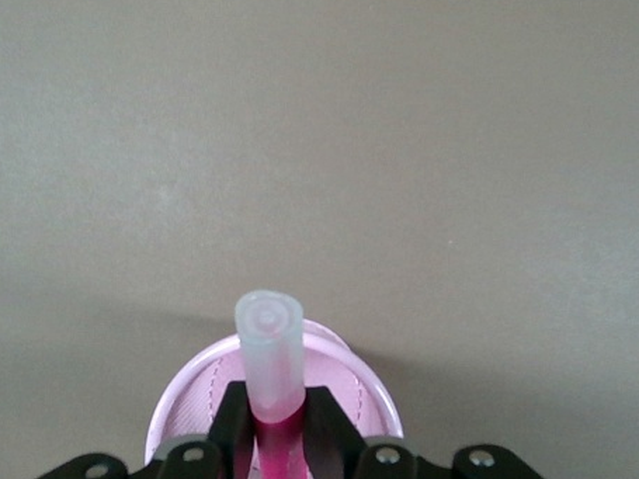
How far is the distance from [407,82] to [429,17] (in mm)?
39

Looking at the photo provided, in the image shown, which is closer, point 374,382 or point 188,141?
point 374,382

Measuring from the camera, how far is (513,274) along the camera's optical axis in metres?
0.288

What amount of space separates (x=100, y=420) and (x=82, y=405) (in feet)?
0.041

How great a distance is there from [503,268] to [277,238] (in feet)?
0.395

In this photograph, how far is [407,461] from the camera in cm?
11.3

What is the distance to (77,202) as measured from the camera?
287mm

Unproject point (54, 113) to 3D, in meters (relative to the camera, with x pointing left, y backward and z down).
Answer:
(0.143, -0.290, -0.068)

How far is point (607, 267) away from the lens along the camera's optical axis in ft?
0.948

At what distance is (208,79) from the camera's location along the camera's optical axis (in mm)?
293

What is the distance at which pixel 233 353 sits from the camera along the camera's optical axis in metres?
0.223

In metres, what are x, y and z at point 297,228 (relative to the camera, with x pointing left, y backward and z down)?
(0.012, -0.288, -0.006)

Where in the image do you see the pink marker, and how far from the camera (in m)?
(281, 472), 0.154 m

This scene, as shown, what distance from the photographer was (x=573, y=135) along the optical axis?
294 millimetres

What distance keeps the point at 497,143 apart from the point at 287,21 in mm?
133

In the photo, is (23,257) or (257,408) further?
(23,257)

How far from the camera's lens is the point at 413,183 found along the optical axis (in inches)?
11.43

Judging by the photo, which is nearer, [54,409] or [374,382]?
[374,382]
